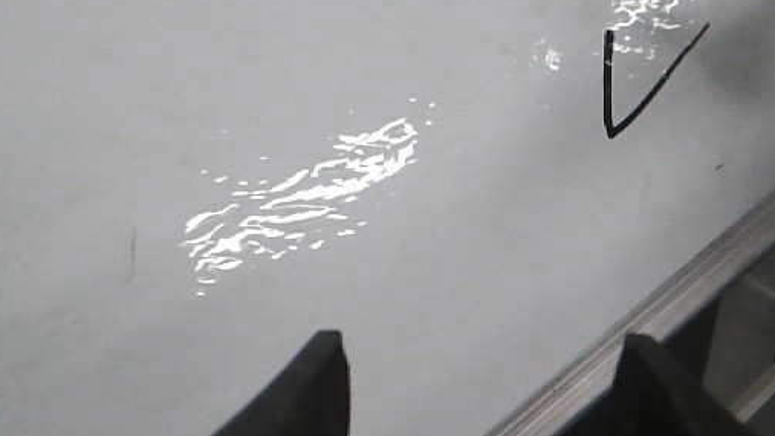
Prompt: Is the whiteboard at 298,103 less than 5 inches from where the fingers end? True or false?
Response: false

